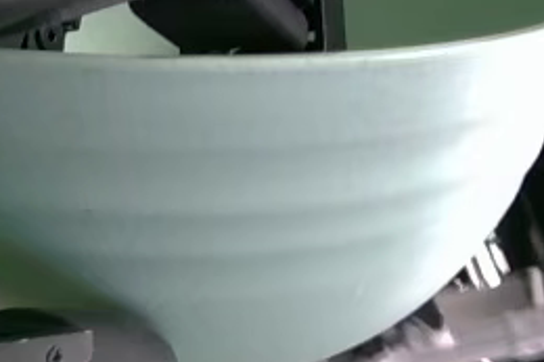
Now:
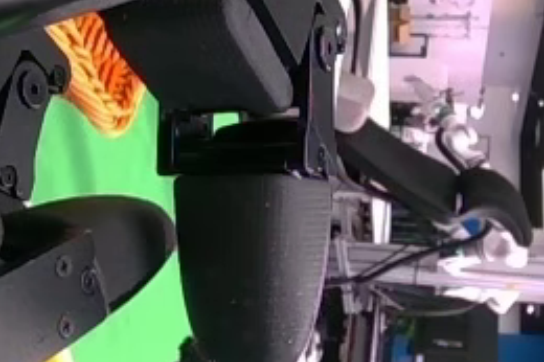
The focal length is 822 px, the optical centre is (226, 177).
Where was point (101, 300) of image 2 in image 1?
on the gripper
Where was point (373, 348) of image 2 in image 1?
out of view
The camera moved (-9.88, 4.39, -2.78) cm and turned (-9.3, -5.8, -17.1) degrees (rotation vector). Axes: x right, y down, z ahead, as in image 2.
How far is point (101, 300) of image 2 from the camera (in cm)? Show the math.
Match in image 1: it moves with the camera, so can't triangulate
Depth by eye ≈ 12.5 cm
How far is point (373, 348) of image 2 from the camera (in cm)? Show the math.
Match in image 1: out of view, so can't triangulate
Depth by eye ≈ 333.7 cm
